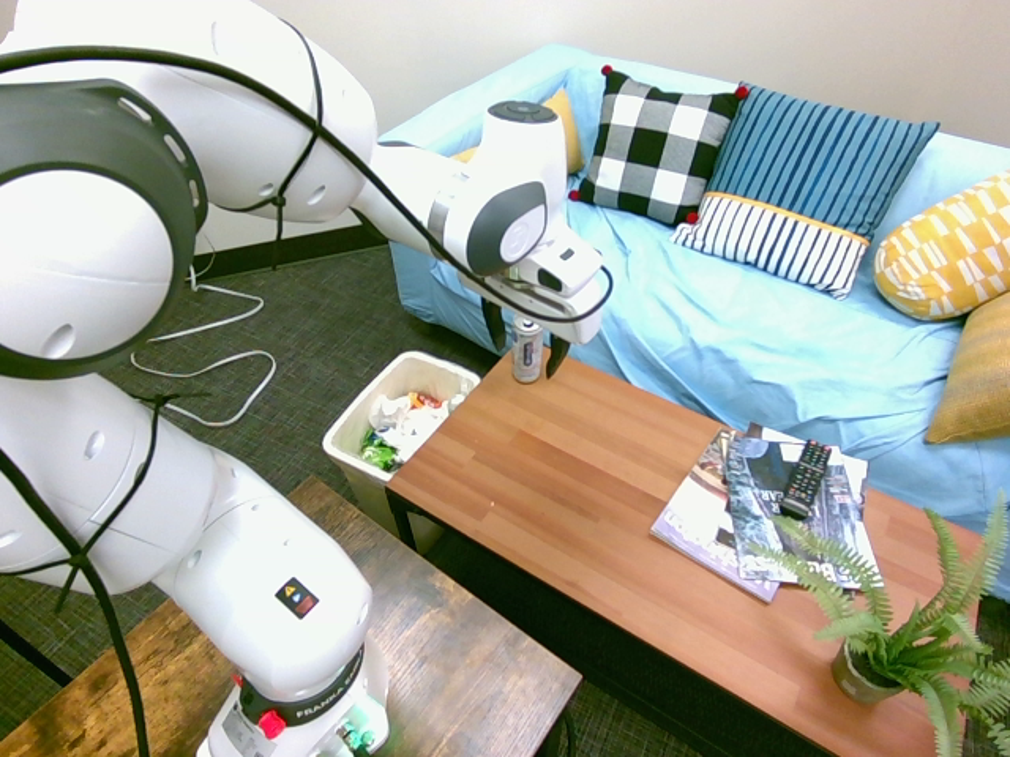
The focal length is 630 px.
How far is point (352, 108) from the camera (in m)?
0.360
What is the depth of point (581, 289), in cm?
69.8
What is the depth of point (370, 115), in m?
0.375
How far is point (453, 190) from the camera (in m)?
0.576
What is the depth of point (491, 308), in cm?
82.5
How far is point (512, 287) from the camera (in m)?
0.760
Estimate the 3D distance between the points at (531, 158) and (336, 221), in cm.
24.8
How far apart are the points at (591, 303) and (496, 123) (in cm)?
22.0
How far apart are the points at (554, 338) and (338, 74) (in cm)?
46.1
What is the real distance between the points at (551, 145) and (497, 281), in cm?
20.5
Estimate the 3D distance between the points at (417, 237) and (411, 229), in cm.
0.9
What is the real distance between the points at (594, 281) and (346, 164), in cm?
39.2
